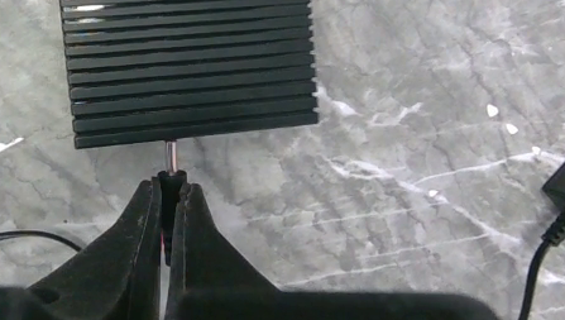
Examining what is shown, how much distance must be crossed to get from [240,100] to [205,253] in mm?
62

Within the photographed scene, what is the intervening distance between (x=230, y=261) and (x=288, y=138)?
94 millimetres

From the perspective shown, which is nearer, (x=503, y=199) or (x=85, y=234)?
(x=85, y=234)

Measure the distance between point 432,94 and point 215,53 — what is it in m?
0.087

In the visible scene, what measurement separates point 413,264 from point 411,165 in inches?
1.42

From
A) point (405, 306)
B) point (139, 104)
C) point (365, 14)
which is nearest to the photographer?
point (405, 306)

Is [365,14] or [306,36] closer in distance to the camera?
[306,36]

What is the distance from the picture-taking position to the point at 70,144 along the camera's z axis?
0.158 meters

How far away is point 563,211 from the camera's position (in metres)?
0.208

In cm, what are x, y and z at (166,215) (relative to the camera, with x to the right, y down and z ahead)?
(-2.6, 1.2, 12.0)

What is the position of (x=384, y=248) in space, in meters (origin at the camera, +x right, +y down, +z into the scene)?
(0.034, 0.030, 0.200)

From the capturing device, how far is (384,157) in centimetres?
19.4

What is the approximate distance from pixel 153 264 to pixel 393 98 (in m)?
0.122

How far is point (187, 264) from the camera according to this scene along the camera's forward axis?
0.088 metres

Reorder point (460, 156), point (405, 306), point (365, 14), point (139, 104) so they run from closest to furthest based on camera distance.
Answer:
point (405, 306) → point (139, 104) → point (365, 14) → point (460, 156)

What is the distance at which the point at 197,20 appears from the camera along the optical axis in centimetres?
13.8

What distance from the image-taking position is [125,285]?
3.04 inches

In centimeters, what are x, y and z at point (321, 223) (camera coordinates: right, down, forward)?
(1.2, 2.1, 19.0)

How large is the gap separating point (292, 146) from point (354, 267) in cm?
4.9

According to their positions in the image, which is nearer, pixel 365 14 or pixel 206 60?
pixel 206 60

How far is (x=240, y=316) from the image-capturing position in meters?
0.033

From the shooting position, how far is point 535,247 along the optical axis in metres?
0.222

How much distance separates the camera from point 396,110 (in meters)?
0.192
